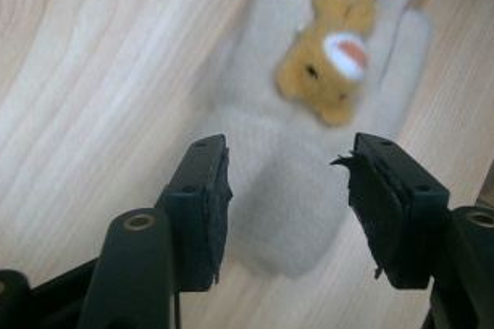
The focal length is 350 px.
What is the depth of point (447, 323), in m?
0.068
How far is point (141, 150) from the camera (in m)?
0.175
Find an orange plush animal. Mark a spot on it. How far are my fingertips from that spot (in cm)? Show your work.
Where the fingertips would meet: pixel (297, 175), depth ~ 11.2 cm
Orange plush animal: pixel (322, 68), depth ~ 14.0 cm
Forward = object depth - fingertip depth = 14.0 - 11.2 = 2.8 cm
Right of the fingertips ~ 1.2 cm
Down from the fingertips ~ -4.2 cm
Total distance = sqrt(forward**2 + right**2 + down**2) = sqrt(2.8**2 + 1.2**2 + (-4.2)**2) = 5.2 cm
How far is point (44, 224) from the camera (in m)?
0.162
